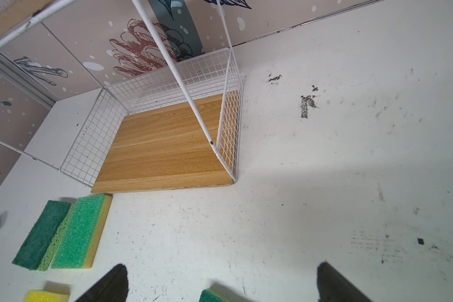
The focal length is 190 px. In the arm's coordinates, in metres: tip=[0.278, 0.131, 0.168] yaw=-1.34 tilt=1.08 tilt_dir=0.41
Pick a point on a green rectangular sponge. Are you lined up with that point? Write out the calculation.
Green rectangular sponge: pixel (30, 255)
Spot straight below the gripper: (265, 285)
Error right in the picture ~ -0.412 m
Error up in the picture ~ 0.053 m
Picture right, in the arm's axes = (cos(yaw), sin(yaw)) = (cos(-1.34), sin(-1.34)) = (0.229, -0.973)
Picture up, in the arm's axes = (-sin(yaw), cos(yaw)) = (0.973, 0.229)
Move = error right * picture right + error up * picture up = -0.412 * (0.229, -0.973) + 0.053 * (0.973, 0.229) = (-0.043, 0.413) m
New position = tip + move = (0.278, 0.131) + (-0.043, 0.413) = (0.235, 0.544) m
Length of the move = sqrt((-0.043)**2 + 0.413**2) = 0.415 m
Lined up (within 0.02 m)? 0.415 >= 0.02, so no
